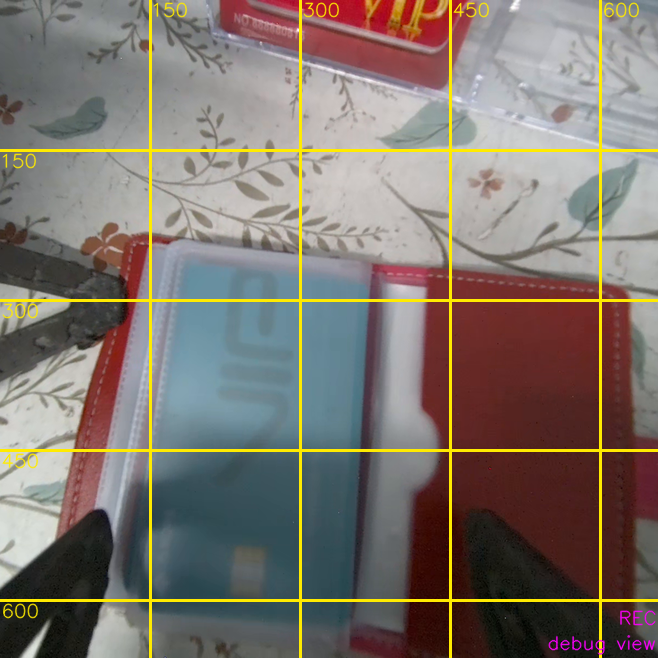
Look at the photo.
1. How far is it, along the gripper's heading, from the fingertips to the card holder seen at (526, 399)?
23 mm
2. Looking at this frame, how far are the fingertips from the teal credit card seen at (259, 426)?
26 mm
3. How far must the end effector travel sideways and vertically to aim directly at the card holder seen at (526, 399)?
69 mm right and 21 mm up
